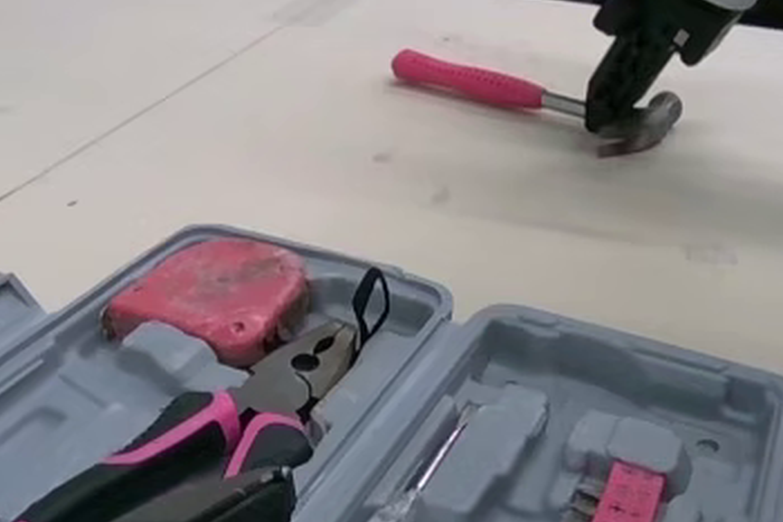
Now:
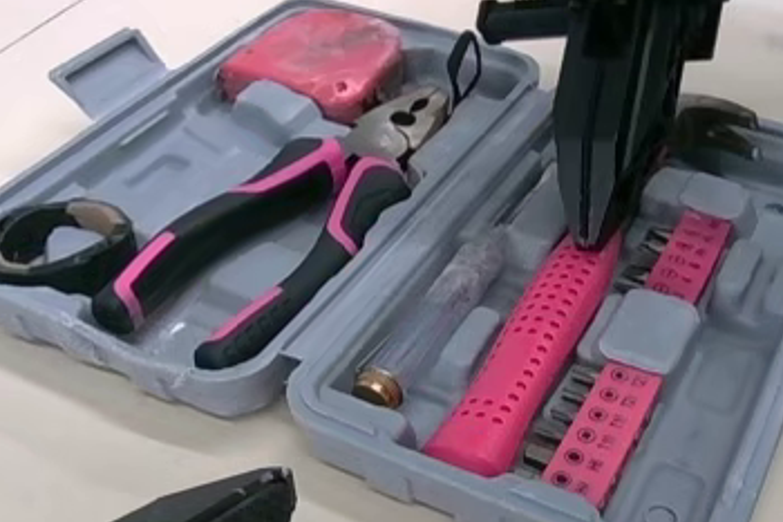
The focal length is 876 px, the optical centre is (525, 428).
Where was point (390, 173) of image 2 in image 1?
[289, 431]
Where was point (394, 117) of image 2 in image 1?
[296, 361]
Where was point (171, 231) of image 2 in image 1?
[27, 520]
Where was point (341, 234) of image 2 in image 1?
hidden
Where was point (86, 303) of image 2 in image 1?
out of view
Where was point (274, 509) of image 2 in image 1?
on the gripper
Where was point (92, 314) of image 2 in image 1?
out of view
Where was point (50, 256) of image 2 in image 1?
out of view
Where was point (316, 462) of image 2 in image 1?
out of view
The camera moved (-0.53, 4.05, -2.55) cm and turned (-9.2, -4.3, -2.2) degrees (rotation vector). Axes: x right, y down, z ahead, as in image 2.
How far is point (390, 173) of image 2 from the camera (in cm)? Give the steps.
Same point in image 1: (289, 431)
Lens distortion: small
Corrected for the turn = (289, 431) rotated by (9.2, 4.3, 2.2) degrees = (359, 283)
Disparity in y = 283 - 173 = 110 px
Pixels from centre = 283 - 428 = -145 px
Depth = (focal length * move down - pixels from centre * move ahead) / disparity = (876 * 4.05 - (-145) * (-2.55)) / 110 = (3547.8 - 369.75) / 110 = 3178.05 / 110 = 28.9 cm
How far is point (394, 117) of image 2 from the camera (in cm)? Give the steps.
Same point in image 1: (296, 361)
Lens distortion: small
Corrected for the turn = (296, 361) rotated by (9.2, 4.3, 2.2) degrees = (366, 211)
Disparity in y = 211 - 117 = 94 px
Pixels from centre = 211 - 428 = -217 px
Depth = (focal length * move down - pixels from centre * move ahead) / disparity = (876 * 4.05 - (-217) * (-2.55)) / 94 = (3547.8 - 553.35) / 94 = 2994.45 / 94 = 31.9 cm
